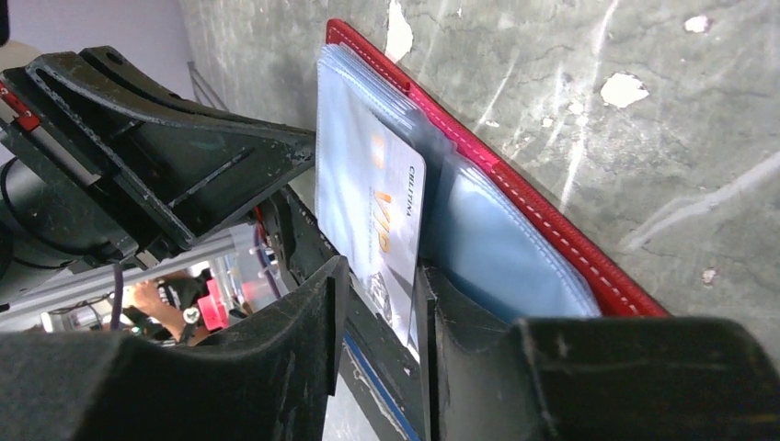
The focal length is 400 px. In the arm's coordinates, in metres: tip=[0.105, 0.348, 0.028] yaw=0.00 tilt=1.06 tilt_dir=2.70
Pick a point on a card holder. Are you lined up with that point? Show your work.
Card holder: pixel (621, 299)
Spot straight below the gripper: (390, 265)
Gap right in the picture ≈ 0.075 m
Gap up in the picture ≈ 0.028 m (as if seen from straight overhead; perspective puts the point's pixel below the landing spot)
Picture right, in the arm's axes = (cos(yaw), sin(yaw)) = (cos(0.00), sin(0.00)) = (1.000, 0.000)
Picture up, in the arm's axes = (-sin(yaw), cos(yaw)) = (0.000, 1.000)
Move = gap right × picture right + gap up × picture up = 0.075 × (1.000, 0.000) + 0.028 × (0.000, 1.000) = (0.075, 0.028) m
Goal = tip + move = (0.105, 0.348) + (0.075, 0.028) = (0.180, 0.376) m
Length of the move = √(0.075² + 0.028²) = 0.080 m
Lined up (within 0.02 m)? 0.080 ≥ 0.02, so no
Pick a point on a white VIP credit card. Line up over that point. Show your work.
White VIP credit card: pixel (369, 170)
Spot straight below the gripper: (390, 265)
Gap right in the picture ≈ -0.014 m
Gap up in the picture ≈ 0.033 m
Picture right, in the arm's axes = (cos(yaw), sin(yaw)) = (cos(0.00), sin(0.00)) = (1.000, 0.000)
Picture up, in the arm's axes = (-sin(yaw), cos(yaw)) = (0.000, 1.000)
Move = gap right × picture right + gap up × picture up = -0.014 × (1.000, 0.000) + 0.033 × (0.000, 1.000) = (-0.014, 0.033) m
Goal = tip + move = (0.105, 0.348) + (-0.014, 0.033) = (0.091, 0.381) m
Length of the move = √((-0.014)² + 0.033²) = 0.036 m
Already lined up (within 0.02 m)? 0.036 ≥ 0.02, so no
